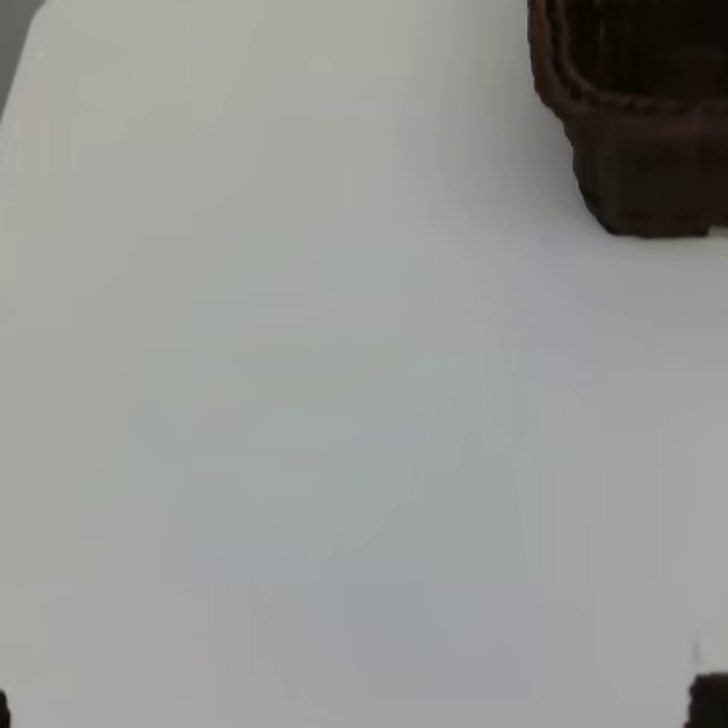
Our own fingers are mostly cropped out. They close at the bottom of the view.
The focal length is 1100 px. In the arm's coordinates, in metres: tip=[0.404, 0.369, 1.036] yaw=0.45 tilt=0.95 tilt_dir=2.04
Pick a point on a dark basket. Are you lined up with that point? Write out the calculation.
Dark basket: at (710, 165)
Going straight down, the gripper lands: below the picture
Gap right in the picture ~ 0.153 m
Gap up in the picture ~ 0.292 m
Picture right, in the arm's axes = (cos(yaw), sin(yaw)) = (cos(0.45), sin(0.45)) = (0.900, 0.435)
Picture up, in the arm's axes = (-sin(yaw), cos(yaw)) = (-0.435, 0.900)
Move = gap right * picture right + gap up * picture up = 0.153 * (0.900, 0.435) + 0.292 * (-0.435, 0.900) = (0.011, 0.329) m
Goal = tip + move = (0.404, 0.369) + (0.011, 0.329) = (0.415, 0.698) m
Distance to move = sqrt(0.011**2 + 0.329**2) = 0.329 m
Lined up (within 0.02 m)? 0.329 >= 0.02, so no
